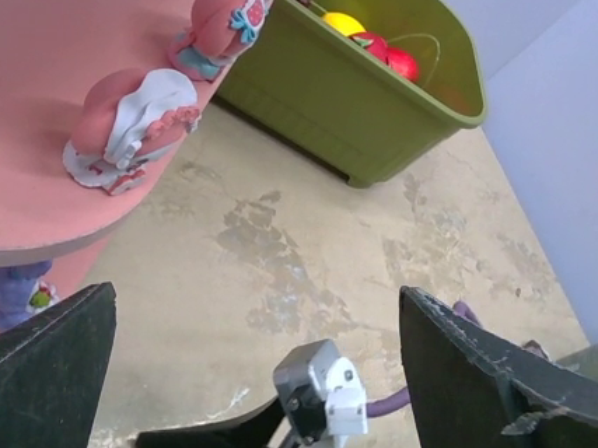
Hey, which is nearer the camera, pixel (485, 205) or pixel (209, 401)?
pixel (209, 401)

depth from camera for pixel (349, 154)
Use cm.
64.1

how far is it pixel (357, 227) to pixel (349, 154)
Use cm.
8.7

